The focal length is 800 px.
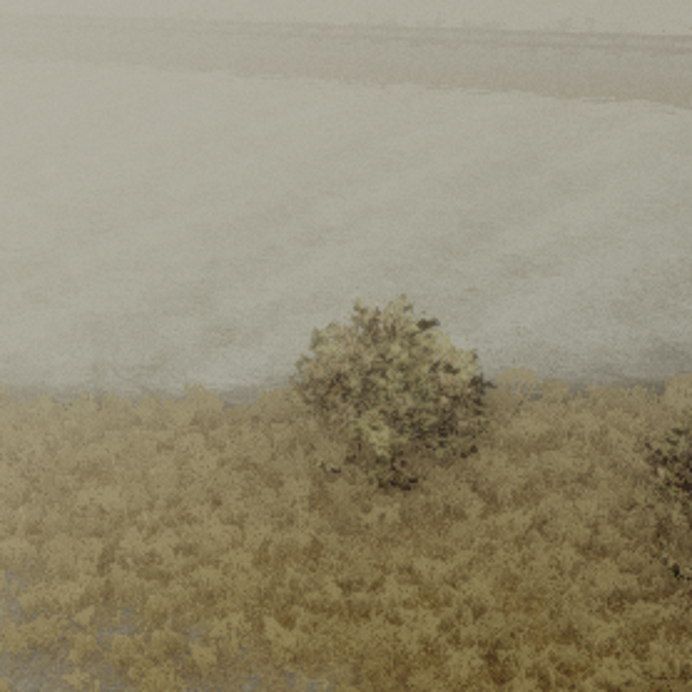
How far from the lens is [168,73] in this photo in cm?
3493

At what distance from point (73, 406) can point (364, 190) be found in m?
12.5

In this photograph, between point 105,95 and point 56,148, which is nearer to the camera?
point 56,148

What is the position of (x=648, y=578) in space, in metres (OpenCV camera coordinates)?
(4.17, 3.36, 11.99)

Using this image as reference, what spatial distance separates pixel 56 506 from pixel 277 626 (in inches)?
170

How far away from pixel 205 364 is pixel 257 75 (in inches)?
806

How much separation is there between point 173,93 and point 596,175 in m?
17.5

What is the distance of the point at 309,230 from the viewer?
72.5 feet

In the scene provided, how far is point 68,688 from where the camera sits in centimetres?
968

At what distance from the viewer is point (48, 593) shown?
10.6 meters

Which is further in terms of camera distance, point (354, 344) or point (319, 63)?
point (319, 63)

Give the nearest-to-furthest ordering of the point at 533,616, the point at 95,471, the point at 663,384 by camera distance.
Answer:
the point at 533,616, the point at 95,471, the point at 663,384

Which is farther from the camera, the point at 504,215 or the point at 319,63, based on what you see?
the point at 319,63

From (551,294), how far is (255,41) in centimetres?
2146

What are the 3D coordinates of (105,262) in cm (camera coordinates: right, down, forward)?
(-645, -220, 2067)

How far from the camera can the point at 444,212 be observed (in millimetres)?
22905

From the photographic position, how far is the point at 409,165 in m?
25.8

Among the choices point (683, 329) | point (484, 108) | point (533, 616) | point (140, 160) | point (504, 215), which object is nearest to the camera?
point (533, 616)

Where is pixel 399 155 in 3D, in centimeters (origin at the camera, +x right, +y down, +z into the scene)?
(143, -587, 2650)

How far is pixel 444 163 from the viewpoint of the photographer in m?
25.9

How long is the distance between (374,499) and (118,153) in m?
19.5
